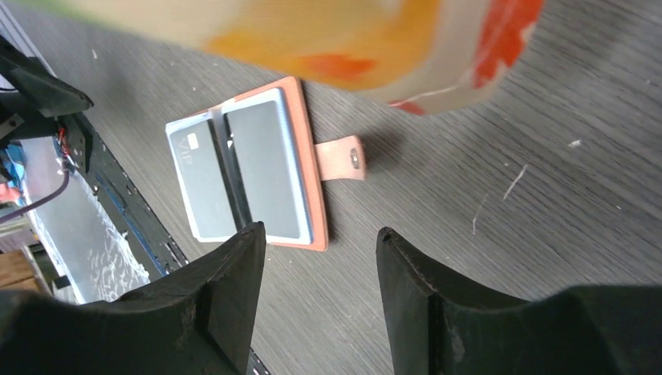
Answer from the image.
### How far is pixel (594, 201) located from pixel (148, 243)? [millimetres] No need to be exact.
424

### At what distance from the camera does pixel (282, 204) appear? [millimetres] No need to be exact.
217

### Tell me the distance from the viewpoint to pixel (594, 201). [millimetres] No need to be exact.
125

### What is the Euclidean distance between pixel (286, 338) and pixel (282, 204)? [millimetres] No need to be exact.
123

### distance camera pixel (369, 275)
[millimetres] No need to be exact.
202

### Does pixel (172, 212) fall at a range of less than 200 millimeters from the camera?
no

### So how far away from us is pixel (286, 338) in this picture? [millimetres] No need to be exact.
274

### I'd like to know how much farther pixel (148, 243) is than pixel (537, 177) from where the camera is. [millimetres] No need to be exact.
272

